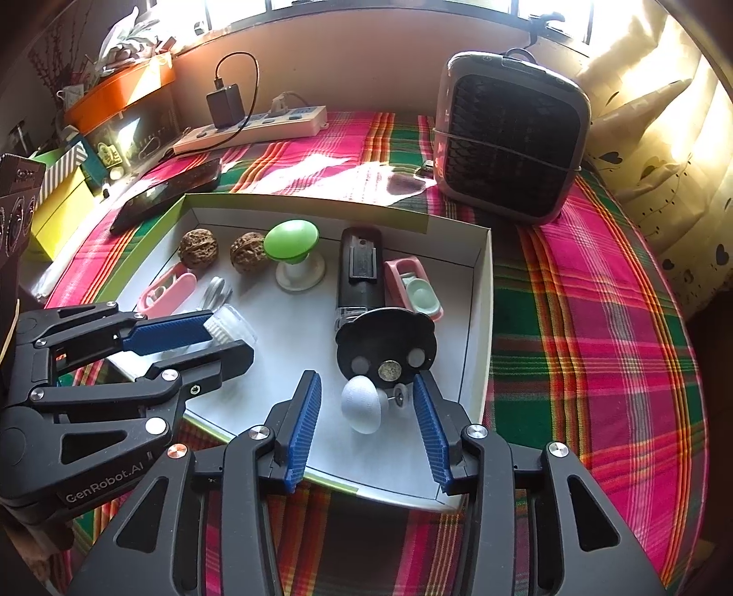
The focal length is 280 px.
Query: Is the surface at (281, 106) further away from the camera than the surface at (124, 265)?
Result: Yes.
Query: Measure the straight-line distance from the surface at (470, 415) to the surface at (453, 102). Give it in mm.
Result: ~195 millimeters.
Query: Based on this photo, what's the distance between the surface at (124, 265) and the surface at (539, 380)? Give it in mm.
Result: ~285 millimeters.
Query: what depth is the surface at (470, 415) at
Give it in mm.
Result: ~106 millimeters.
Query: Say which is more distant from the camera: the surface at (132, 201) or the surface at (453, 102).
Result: The surface at (132, 201).
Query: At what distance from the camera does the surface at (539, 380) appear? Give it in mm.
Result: ~133 millimeters.
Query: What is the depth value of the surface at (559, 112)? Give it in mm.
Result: ~119 millimeters.
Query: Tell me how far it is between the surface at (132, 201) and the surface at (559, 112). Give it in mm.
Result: ~458 millimeters.
